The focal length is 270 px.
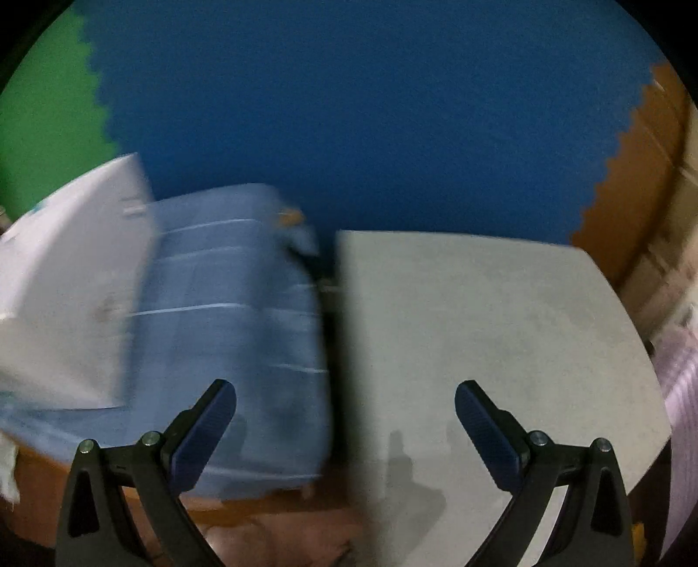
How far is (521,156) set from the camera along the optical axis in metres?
0.330

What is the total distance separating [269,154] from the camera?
34.1 centimetres

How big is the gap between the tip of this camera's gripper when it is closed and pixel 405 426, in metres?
0.084

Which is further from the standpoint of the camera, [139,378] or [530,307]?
[530,307]

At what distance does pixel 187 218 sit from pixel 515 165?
1.671 feet

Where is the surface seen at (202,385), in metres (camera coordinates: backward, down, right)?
(-0.154, 0.056, -0.094)

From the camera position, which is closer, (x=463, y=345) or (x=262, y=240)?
(x=463, y=345)

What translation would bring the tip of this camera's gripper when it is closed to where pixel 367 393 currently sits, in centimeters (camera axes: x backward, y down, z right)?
(-6.5, 3.4, 1.7)

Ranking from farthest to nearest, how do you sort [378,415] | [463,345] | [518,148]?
[518,148]
[463,345]
[378,415]

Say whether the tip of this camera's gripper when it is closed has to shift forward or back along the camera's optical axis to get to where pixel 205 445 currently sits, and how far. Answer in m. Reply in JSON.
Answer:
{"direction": "back", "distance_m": 0.054}

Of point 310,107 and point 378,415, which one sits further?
point 310,107

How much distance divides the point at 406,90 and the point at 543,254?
31.2 cm

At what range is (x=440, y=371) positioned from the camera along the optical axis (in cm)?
20.5

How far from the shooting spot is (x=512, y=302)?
0.258m

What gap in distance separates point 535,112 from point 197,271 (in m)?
0.518

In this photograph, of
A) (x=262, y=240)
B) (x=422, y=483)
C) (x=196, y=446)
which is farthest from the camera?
(x=262, y=240)

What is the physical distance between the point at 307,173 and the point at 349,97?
13.5cm

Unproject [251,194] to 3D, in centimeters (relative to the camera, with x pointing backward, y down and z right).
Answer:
(-32.1, -14.1, -12.3)

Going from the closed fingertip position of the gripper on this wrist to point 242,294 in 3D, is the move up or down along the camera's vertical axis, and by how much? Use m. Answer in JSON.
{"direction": "up", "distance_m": 0.041}

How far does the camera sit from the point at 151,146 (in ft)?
0.957

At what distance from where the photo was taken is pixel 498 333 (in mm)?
231

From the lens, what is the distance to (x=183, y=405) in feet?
0.467

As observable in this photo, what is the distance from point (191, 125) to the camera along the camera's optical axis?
0.283 meters

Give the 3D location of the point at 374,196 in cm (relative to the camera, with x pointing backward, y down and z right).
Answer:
(-40.8, -16.8, 4.9)

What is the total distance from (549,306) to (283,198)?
1.362 ft

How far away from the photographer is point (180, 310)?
0.194 metres

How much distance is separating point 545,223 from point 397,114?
393 mm
